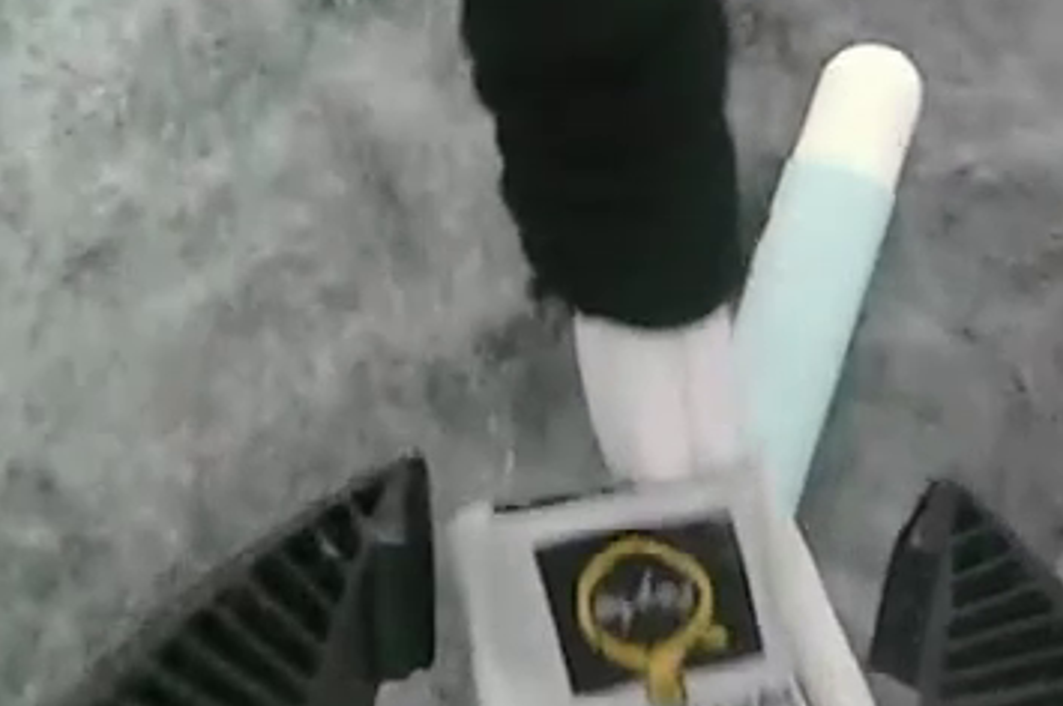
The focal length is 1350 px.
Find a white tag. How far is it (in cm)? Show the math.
Position in the image: (621, 611)
Endpoints: (474, 669), (779, 622)
Apparent size = sqrt((779 - 474)^2 + (669 - 622)^2) = 309 px
Real size: about 2.7 cm
Distance = focal length * real size / apparent size = 1350 * 2.7 / 309 = 11.8 cm
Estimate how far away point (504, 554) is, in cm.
11.8
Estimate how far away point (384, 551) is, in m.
0.116
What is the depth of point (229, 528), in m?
0.141
